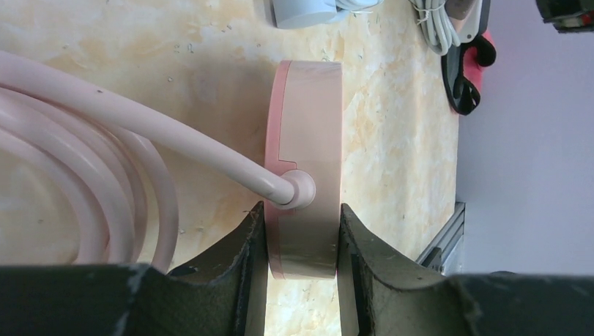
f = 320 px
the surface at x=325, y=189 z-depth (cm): 11
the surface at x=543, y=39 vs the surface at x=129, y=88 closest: surface at x=129, y=88
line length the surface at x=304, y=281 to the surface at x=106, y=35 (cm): 20
